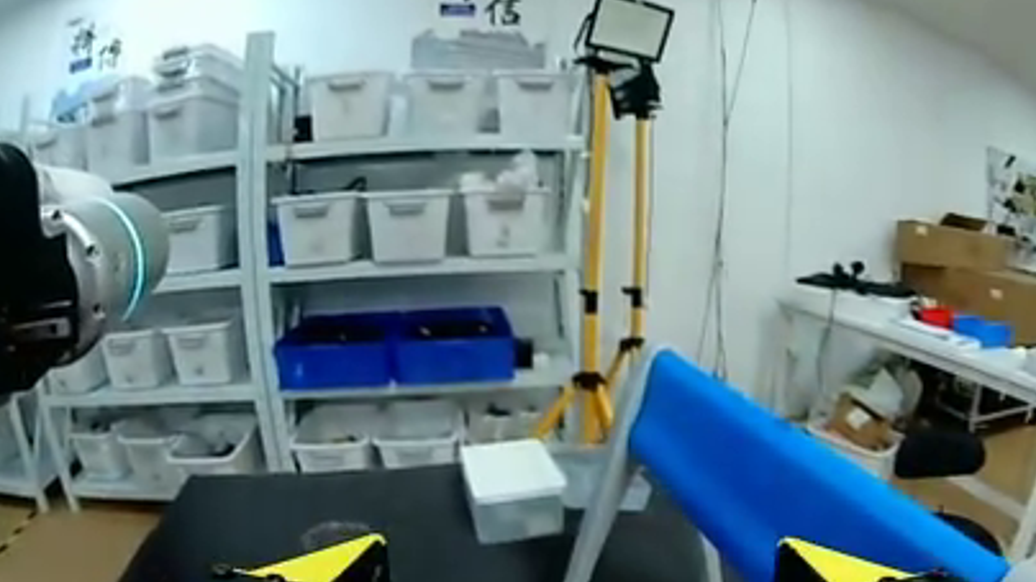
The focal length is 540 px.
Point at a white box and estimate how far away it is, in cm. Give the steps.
Position in the image: (514, 480)
Edge pixels: (467, 498), (565, 481)
Span in the image = √((565 - 467)² + (498 - 481)²) = 99 px
Physical span ≈ 11.0 cm
Distance = focal length × physical span / span in the image = 540 × 11.0 / 99 = 60.0 cm
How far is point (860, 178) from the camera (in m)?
2.756
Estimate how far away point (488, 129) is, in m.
1.778
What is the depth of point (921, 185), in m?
2.907
